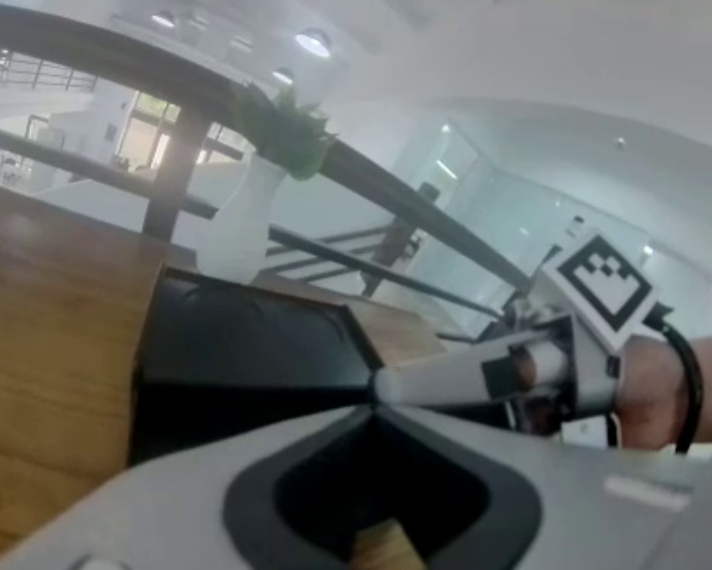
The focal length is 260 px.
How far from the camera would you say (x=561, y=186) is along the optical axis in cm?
294.2

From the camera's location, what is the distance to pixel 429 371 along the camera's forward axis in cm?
15.1

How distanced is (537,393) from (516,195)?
4.445m

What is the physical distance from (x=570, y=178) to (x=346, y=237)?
3244 millimetres

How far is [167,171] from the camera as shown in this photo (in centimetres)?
40.2

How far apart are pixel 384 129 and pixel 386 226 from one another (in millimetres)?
2027

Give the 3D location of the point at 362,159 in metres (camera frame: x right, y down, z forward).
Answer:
(0.012, -0.276, 0.541)

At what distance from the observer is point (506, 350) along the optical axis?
0.142m

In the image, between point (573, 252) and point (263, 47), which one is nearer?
point (573, 252)

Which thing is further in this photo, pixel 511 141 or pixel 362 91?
pixel 362 91

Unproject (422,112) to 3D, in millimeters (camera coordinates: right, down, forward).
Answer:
(883, -2330, 3085)

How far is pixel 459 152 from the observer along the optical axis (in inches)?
143.11

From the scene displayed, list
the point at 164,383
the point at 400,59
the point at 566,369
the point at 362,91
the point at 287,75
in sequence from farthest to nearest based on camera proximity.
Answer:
1. the point at 287,75
2. the point at 362,91
3. the point at 400,59
4. the point at 164,383
5. the point at 566,369

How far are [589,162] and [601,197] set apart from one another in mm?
537

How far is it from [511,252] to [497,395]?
4044 millimetres

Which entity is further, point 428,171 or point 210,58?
point 210,58

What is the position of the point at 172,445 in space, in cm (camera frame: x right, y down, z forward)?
(-12.9, 11.3, 14.8)

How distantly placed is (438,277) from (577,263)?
4477 millimetres

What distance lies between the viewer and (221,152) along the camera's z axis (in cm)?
619.6

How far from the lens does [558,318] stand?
0.133m

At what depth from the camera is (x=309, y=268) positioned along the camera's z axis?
242.7 cm

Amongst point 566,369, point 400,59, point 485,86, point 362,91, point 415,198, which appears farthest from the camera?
point 362,91

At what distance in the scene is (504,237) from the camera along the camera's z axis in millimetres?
3628
